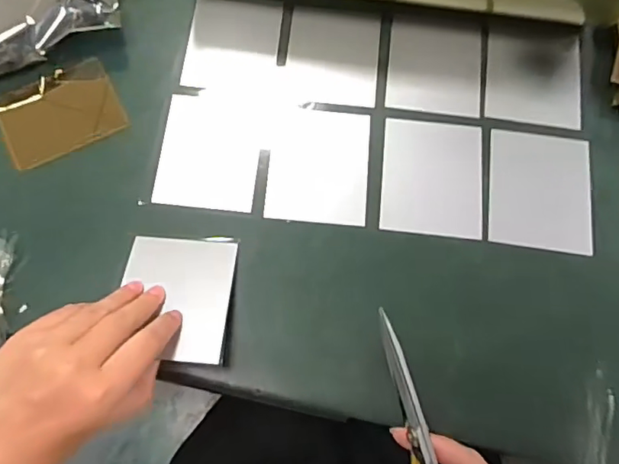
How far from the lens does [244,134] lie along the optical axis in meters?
0.452

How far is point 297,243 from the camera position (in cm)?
42.6

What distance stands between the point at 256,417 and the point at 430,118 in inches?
12.19

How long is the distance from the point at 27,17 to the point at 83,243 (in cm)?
18.8

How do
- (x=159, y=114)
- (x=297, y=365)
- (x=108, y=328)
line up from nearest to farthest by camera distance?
(x=108, y=328)
(x=297, y=365)
(x=159, y=114)

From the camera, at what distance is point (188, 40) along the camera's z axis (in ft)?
1.565

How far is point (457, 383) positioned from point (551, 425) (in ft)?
0.217

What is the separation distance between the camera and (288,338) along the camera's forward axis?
1.326 ft

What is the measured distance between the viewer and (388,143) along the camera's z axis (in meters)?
0.451

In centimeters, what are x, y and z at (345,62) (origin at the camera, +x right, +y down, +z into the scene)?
(3.1, -14.9, 47.9)

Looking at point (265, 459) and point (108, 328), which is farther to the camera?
point (265, 459)

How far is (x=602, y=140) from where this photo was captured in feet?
1.495

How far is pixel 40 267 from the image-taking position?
405mm

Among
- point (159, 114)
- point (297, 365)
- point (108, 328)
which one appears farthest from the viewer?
point (159, 114)

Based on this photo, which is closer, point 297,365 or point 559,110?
point 297,365

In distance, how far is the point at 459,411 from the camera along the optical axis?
401 millimetres

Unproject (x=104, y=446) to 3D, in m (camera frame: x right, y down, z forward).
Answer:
(-0.398, 0.417, 1.043)

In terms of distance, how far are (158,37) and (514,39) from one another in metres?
0.314

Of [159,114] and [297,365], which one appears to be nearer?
[297,365]

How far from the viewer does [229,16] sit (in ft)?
1.605

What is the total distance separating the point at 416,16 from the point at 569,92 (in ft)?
0.483

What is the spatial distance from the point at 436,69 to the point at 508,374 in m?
0.259

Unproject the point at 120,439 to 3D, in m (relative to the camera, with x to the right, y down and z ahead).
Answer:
(-0.369, 0.405, 1.046)
